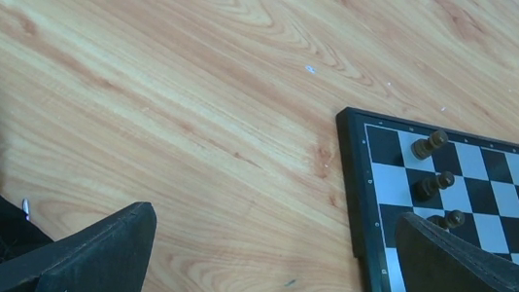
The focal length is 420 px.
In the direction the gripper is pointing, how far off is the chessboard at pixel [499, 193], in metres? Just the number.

0.135

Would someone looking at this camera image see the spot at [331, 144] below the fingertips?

no

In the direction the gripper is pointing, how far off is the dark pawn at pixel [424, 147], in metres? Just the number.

0.140

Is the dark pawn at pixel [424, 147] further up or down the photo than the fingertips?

up

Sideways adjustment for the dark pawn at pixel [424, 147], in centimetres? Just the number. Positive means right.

+11.3

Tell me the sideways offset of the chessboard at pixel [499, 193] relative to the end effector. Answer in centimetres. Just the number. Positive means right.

+19.1

